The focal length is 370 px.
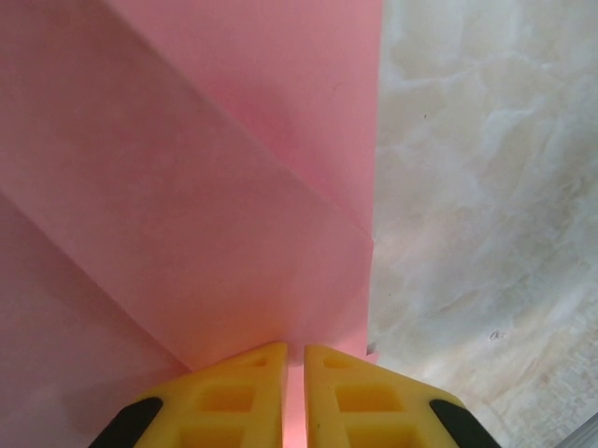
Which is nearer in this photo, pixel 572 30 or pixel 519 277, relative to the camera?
pixel 572 30

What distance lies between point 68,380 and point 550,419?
376 mm

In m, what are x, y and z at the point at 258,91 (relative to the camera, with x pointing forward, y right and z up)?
(0.064, -0.006, 0.024)

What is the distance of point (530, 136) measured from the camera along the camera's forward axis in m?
0.11

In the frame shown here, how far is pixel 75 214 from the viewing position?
58 mm

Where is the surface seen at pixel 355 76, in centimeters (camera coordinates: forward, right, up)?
(7.2, 1.2, 3.0)

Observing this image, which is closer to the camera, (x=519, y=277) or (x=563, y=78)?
(x=563, y=78)

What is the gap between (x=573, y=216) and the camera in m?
0.15

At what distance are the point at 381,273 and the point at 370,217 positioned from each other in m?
0.02

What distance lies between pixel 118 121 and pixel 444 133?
7.4cm

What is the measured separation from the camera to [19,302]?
60 mm

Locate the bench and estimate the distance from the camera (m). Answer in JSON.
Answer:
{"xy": [468, 187], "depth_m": 0.106}

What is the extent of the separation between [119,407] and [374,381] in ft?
0.18

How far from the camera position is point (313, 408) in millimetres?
63

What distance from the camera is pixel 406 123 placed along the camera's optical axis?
0.08m

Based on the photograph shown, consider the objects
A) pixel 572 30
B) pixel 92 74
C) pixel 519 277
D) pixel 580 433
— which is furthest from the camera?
pixel 580 433

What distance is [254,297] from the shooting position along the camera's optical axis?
0.265ft

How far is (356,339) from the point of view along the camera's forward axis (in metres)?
0.11
